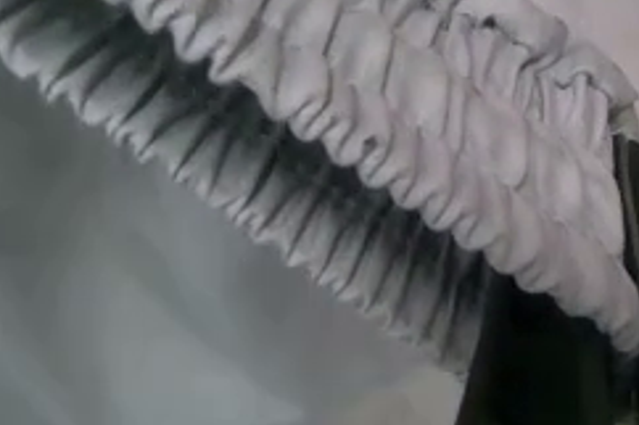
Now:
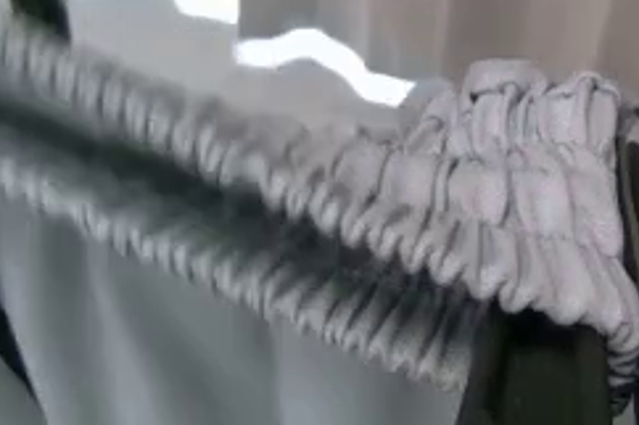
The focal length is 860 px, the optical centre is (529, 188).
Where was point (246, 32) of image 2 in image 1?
out of view
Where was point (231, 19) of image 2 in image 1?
out of view
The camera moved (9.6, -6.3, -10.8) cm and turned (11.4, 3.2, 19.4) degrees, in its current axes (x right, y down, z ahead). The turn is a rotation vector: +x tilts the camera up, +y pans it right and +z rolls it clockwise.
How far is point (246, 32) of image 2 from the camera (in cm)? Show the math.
Match in image 1: out of view, so can't triangulate
Estimated depth ≈ 161.2 cm
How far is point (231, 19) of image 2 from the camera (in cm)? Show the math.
Match in image 1: out of view, so can't triangulate
Estimated depth ≈ 165.4 cm
